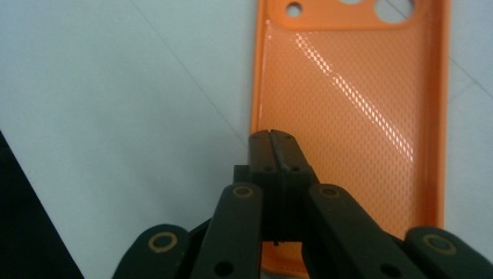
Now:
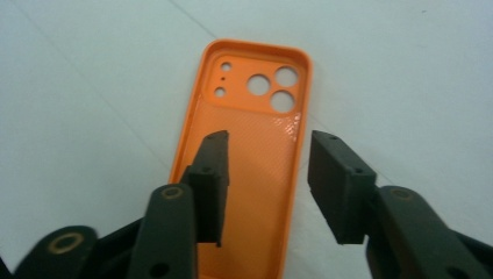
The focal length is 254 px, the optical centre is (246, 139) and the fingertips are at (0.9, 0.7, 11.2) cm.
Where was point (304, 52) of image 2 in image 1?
out of view
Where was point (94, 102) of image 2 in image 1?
[130, 17]
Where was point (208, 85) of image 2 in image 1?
[276, 2]
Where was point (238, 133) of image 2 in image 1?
[334, 64]
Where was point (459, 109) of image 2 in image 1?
out of view
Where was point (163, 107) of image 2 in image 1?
[218, 27]
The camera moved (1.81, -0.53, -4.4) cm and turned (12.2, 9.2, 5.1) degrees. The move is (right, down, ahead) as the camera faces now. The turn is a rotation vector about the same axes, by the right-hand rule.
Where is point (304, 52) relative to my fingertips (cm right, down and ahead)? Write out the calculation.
In image 1: out of view, so can't triangulate
Depth ≈ 17.7 cm
Right of the camera = (x - centre x) * depth / focal length = (304 - 246) * 17.7 / 254 = 4.0 cm
Down from the camera = (y - centre y) * depth / focal length = (52 - 139) * 17.7 / 254 = -6.1 cm
From the fingertips = (right, down, depth) - fingertips = (4.0, -6.1, 17.7) - (0.9, 0.7, 11.2) = (3.1, -6.8, 6.5) cm
Between the fingers? no
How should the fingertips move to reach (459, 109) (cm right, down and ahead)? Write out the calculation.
In image 1: out of view, so can't triangulate
Depth ≈ 16.8 cm
Right of the camera ≈ 14.3 cm
Down from the camera ≈ -2.0 cm
From the fingertips = (right, down, depth) - fingertips = (14.3, -2.0, 16.8) - (0.9, 0.7, 11.2) = (13.4, -2.7, 5.6) cm
Between the fingers? no
